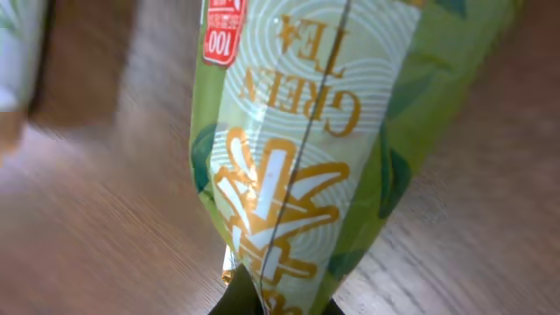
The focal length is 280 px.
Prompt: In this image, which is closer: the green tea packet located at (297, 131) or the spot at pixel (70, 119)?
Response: The green tea packet located at (297, 131)

